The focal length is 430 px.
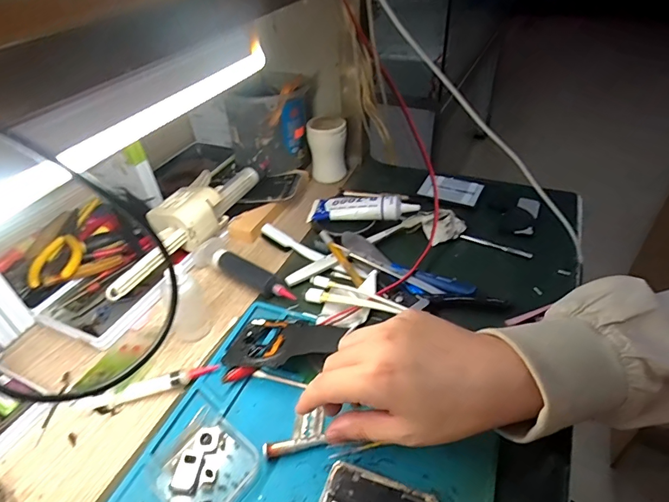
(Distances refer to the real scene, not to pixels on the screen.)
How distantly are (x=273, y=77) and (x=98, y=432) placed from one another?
1.635 ft

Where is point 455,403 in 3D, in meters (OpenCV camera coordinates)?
(0.071, 0.090, 0.249)

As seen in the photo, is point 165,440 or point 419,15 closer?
point 165,440

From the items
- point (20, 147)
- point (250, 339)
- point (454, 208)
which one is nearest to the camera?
point (20, 147)

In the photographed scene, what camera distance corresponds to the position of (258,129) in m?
0.590

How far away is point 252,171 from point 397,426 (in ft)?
1.265

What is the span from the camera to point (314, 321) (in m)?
0.412

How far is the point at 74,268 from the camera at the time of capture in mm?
454

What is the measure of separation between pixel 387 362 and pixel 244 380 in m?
0.160

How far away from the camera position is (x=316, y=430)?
0.332 m

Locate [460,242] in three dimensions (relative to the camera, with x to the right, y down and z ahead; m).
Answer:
(0.147, -0.010, 0.498)

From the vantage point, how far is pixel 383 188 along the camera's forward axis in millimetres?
630

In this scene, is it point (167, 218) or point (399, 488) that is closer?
point (399, 488)

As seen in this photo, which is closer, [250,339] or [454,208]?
[250,339]

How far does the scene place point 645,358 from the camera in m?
0.264

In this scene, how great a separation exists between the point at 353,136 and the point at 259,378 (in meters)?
0.378

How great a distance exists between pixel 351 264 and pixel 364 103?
21.8cm

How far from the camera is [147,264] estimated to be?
44.8 cm

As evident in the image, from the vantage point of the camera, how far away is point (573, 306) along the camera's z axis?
0.302 meters

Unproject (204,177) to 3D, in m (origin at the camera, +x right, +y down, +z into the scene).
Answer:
(-0.174, -0.098, 0.567)

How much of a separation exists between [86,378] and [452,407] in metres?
0.324

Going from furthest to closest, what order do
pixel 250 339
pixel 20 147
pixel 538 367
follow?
pixel 250 339 > pixel 538 367 > pixel 20 147

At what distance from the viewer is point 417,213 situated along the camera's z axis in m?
0.522
